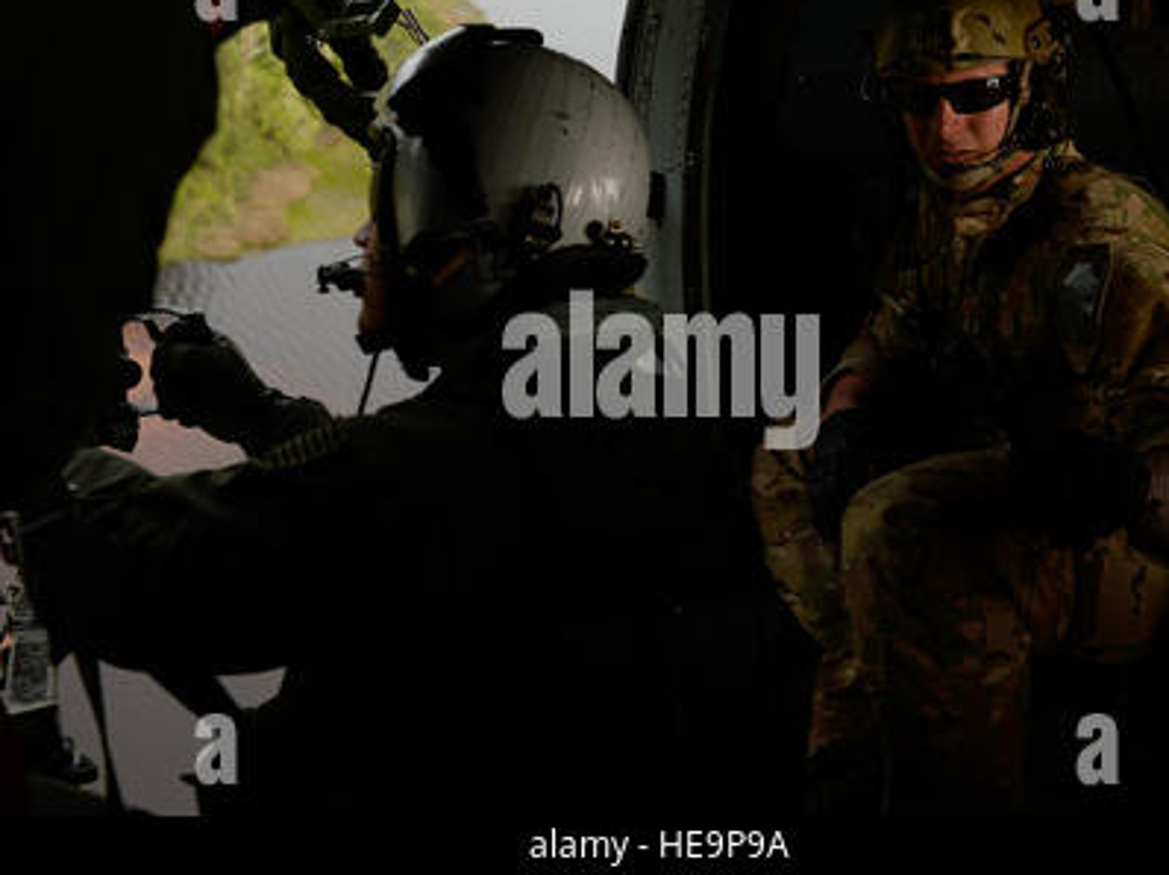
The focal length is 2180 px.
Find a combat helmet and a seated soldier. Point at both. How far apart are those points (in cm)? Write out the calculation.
Combat helmet: at (979, 39), depth ≈ 283.7 cm
Seated soldier: at (1003, 424), depth ≈ 285.5 cm
Gap across the image ≈ 50.1 cm
Depth gap = 285.5 - 283.7 = 1.8 cm
Straight-line distance = √(gap across the image² + depth gap²) = √(50.1² + 1.8²) = 50.1 cm
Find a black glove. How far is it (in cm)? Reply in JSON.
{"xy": [1079, 485], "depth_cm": 254.6}
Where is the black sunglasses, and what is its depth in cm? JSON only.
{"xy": [953, 95], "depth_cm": 285.7}
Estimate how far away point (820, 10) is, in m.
3.481
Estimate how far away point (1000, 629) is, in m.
2.728
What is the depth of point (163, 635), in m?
2.239
